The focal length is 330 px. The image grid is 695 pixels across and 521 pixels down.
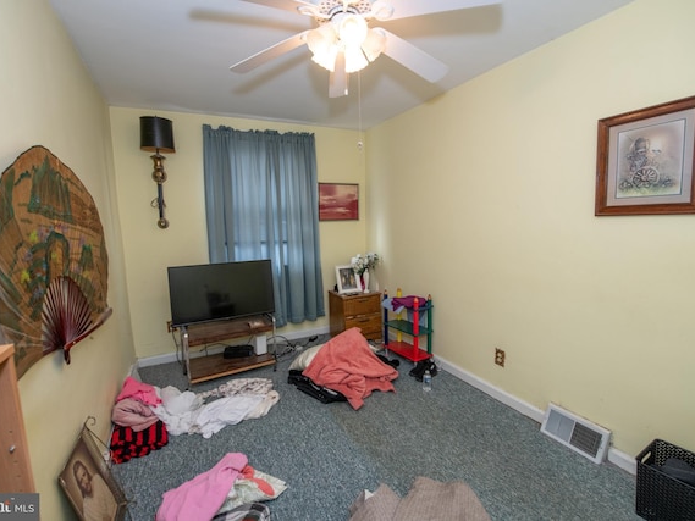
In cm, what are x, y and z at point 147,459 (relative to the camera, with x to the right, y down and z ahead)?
(-124, 123, 201)

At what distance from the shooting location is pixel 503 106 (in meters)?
2.37

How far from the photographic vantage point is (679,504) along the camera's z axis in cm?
146

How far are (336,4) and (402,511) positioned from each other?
6.51 feet

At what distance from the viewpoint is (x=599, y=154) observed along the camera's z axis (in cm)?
186

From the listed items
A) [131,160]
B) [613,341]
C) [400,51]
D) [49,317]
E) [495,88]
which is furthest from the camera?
[131,160]

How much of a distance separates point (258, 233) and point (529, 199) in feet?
8.49

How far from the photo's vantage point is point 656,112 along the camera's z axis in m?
1.62

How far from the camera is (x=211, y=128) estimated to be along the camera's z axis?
3.32 m

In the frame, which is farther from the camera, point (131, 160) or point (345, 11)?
point (131, 160)

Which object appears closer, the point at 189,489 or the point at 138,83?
the point at 189,489

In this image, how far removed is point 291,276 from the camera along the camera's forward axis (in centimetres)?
380

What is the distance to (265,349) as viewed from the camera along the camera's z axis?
11.0ft

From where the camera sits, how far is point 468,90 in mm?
2629

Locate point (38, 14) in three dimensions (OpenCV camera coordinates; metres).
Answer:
(-1.39, -1.11, 1.46)

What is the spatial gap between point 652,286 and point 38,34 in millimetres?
3197

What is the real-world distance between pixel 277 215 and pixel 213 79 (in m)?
1.47

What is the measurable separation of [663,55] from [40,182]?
2787 millimetres

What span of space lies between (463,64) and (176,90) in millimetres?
2271

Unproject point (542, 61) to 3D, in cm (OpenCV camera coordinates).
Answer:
(125, -128, 210)

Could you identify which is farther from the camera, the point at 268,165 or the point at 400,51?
the point at 268,165

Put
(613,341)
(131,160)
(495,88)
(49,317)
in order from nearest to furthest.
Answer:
1. (49,317)
2. (613,341)
3. (495,88)
4. (131,160)

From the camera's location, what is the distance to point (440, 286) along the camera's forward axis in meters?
3.11
